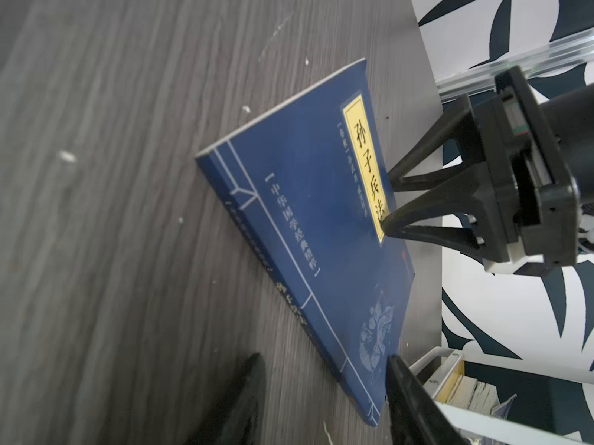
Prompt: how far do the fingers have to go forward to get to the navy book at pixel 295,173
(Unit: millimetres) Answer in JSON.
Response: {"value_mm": 45}

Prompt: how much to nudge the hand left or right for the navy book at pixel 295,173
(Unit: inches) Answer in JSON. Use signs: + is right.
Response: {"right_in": -0.5}

